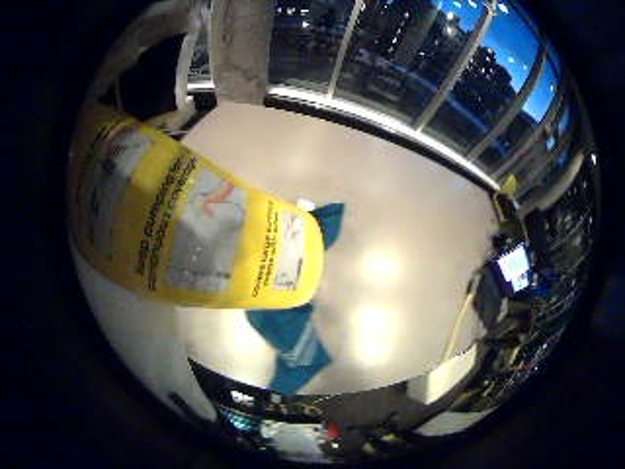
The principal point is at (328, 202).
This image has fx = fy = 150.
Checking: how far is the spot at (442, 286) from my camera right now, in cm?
Roughly 37.1 cm from the viewpoint.
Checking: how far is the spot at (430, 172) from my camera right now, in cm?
Roughly 67.3 cm from the viewpoint.
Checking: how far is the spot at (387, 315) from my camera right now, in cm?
Roughly 30.1 cm from the viewpoint.
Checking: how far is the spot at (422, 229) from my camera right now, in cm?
Roughly 47.3 cm from the viewpoint.
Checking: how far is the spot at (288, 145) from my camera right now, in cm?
Roughly 50.7 cm from the viewpoint.
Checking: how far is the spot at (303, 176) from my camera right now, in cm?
Roughly 45.8 cm from the viewpoint.
